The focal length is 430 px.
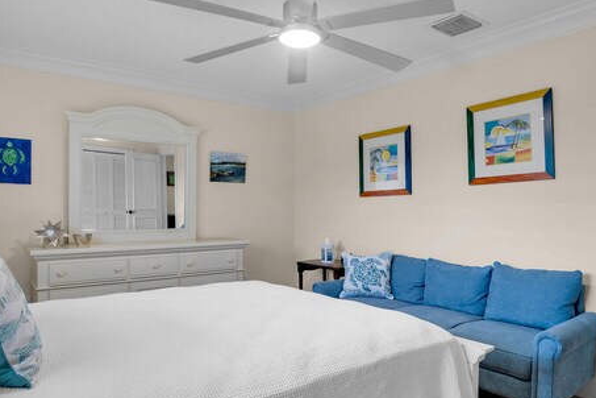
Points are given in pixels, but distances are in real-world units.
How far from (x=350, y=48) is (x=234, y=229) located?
265cm

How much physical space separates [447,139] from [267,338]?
2591 mm

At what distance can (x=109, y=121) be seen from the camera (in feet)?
12.5

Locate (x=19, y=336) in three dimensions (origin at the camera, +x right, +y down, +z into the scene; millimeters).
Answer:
(-816, 403, 1241)

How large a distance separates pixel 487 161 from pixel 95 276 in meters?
3.13

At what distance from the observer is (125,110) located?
387cm

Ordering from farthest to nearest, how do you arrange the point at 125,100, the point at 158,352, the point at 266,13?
1. the point at 125,100
2. the point at 266,13
3. the point at 158,352

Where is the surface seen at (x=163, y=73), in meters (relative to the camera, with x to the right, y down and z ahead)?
(-1.23, -1.15, 3.98)

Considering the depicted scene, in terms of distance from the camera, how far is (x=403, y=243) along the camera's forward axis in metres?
3.91

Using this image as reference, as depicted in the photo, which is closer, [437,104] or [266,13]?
[266,13]

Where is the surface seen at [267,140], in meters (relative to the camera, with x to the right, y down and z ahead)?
(-0.34, -0.65, 4.88)

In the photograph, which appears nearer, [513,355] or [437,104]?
[513,355]

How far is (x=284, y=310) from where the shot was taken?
2051 mm

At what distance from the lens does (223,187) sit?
178 inches

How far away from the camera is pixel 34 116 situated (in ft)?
11.4

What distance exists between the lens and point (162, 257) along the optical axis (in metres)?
3.63

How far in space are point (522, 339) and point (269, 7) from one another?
8.17ft

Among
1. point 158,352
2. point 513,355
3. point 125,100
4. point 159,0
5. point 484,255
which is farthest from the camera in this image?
point 125,100

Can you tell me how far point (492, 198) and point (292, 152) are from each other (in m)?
2.43

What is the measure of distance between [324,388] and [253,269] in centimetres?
340

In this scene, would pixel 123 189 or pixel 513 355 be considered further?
pixel 123 189

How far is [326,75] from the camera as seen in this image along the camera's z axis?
413cm

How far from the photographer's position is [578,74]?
9.38 ft
